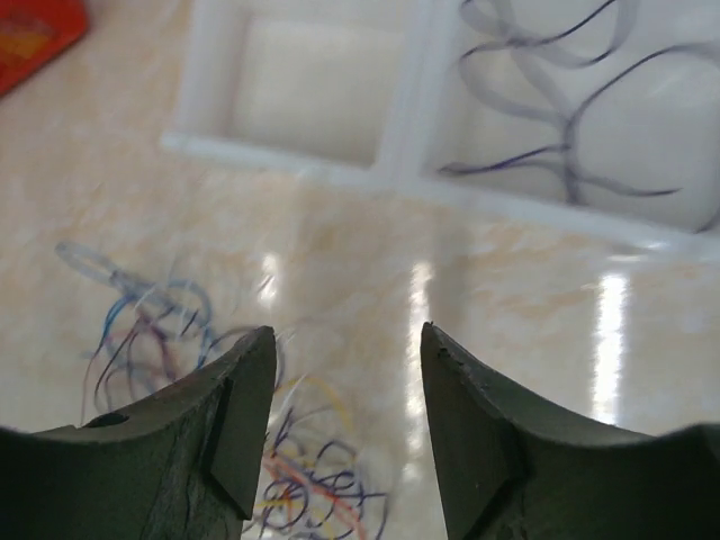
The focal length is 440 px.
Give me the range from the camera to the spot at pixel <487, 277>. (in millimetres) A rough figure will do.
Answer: 268
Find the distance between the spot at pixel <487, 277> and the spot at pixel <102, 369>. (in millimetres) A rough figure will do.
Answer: 324
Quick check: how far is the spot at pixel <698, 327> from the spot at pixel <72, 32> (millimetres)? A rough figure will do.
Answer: 484
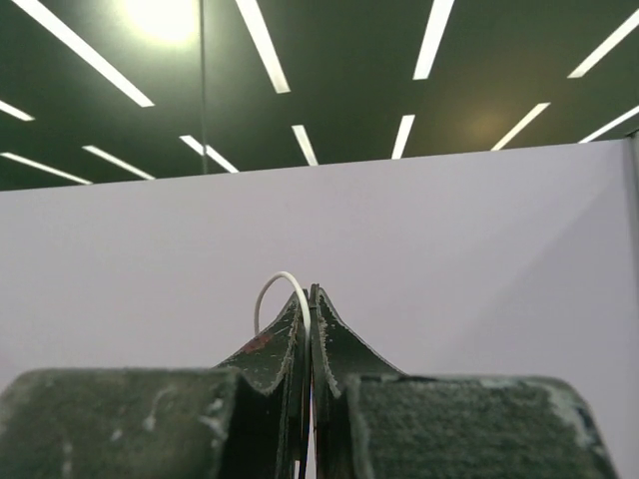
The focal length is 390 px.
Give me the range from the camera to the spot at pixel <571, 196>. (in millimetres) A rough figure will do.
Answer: 515
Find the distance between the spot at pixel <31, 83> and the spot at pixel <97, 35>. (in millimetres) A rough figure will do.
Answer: 698
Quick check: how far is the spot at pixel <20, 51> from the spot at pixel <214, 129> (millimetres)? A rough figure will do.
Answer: 1242
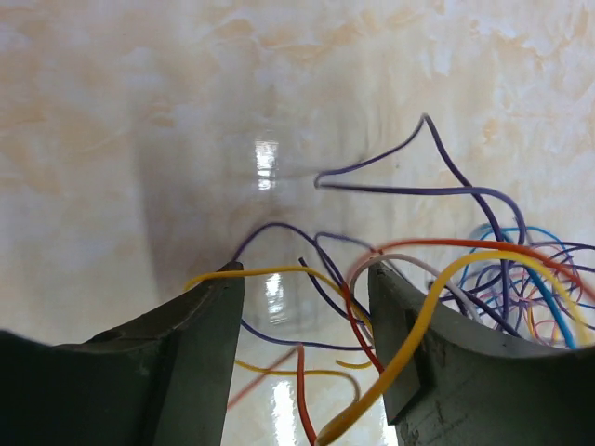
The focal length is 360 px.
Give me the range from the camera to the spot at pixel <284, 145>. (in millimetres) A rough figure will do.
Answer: 156
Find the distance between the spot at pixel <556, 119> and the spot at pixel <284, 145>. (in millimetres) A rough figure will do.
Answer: 208
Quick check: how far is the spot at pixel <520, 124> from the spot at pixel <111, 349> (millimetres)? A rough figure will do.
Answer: 255
